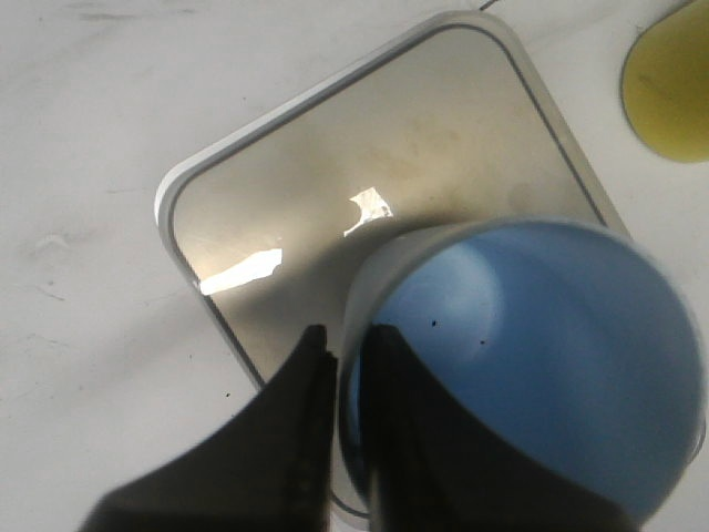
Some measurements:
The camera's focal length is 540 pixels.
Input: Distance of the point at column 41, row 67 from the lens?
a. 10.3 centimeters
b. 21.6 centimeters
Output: b. 21.6 centimeters
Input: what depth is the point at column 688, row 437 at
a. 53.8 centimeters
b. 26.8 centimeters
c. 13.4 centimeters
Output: c. 13.4 centimeters
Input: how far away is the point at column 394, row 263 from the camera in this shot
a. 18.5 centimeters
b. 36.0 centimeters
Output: a. 18.5 centimeters
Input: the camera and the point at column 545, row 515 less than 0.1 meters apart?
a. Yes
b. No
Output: a. Yes
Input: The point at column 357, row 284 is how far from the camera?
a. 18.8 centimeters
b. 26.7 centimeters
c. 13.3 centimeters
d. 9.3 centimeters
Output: a. 18.8 centimeters
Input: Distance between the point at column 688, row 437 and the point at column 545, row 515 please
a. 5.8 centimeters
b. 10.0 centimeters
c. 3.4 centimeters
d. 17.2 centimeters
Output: b. 10.0 centimeters
